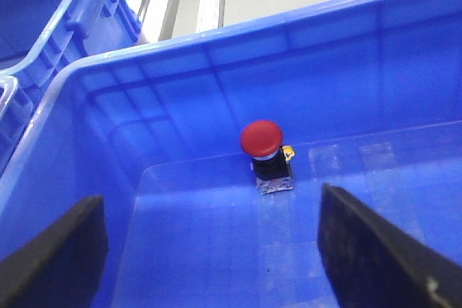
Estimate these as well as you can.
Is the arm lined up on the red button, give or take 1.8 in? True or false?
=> false
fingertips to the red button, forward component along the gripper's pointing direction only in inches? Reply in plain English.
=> Approx. 8.8 in.
